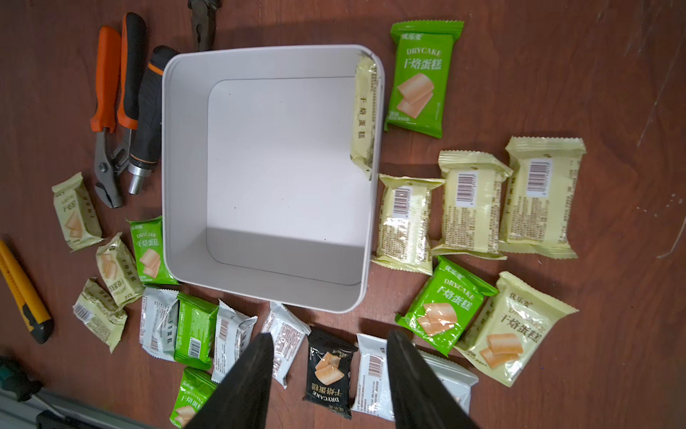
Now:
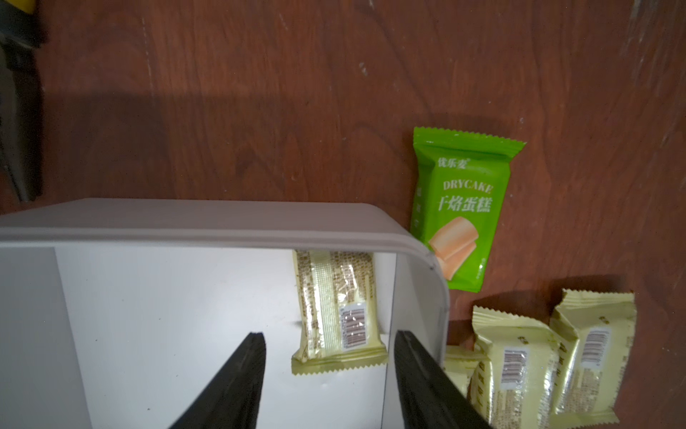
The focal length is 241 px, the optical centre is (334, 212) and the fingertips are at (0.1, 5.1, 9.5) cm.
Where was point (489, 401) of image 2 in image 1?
[447, 214]
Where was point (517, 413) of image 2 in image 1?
[471, 227]
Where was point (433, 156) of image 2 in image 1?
[399, 34]
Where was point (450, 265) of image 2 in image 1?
[414, 108]
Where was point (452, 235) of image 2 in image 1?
[415, 86]
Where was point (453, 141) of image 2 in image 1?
[414, 26]
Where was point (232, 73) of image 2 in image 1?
[297, 10]
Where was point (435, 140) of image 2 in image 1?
[403, 27]
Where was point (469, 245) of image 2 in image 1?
[427, 94]
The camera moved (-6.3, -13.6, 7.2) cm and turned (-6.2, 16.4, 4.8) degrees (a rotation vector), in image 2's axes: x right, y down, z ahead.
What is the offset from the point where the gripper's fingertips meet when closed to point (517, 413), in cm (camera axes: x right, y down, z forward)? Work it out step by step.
Match in image 1: (471, 227)
Lens distortion: small
Corrected for the turn = (471, 227) rotated by (6.2, -16.4, -4.8) degrees = (390, 193)
Shift in y = 193 - 413 = -220 px
Pixels from centre = 193 - 212 = -19 px
Depth = (focal length * move down - pixels from centre * move ahead) / shift = (241 * (-13.6) - (-19) * 7.2) / (-220) = (-3277.6 - (-136.8)) / (-220) = -3140.8 / (-220) = 14.3 cm
Right of the camera ≈ 10.9 cm
Down from the camera ≈ 11.2 cm
From the fingertips = (right, down, depth) - fingertips = (10.9, 11.2, 14.3) - (0.1, 5.1, 9.5) = (10.8, 6.1, 4.8) cm
Is that point where the fingertips would close? no
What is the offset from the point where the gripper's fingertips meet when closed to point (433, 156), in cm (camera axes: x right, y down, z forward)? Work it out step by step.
Match in image 1: (399, 34)
Lens distortion: small, but non-square pixels can throw off triangulation
Depth ≈ 12.2 cm
Right of the camera ≈ 5.1 cm
Down from the camera ≈ -2.6 cm
From the fingertips = (right, down, depth) - fingertips = (5.1, -2.6, 12.2) - (0.1, 5.1, 9.5) = (5.0, -7.7, 2.7) cm
Is that point where the fingertips would close? no
